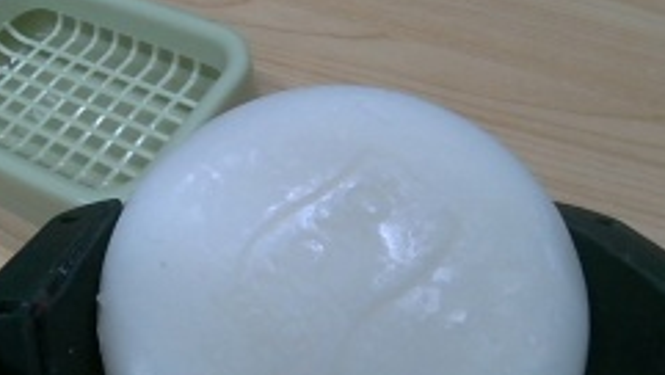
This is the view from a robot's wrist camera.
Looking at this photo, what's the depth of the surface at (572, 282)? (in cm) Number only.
7.7
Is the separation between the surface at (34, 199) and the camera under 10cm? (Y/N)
N
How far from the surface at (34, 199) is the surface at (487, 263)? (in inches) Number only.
6.1
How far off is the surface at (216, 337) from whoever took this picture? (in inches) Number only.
2.7
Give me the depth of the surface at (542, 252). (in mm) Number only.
76
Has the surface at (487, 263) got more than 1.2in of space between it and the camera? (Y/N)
Y
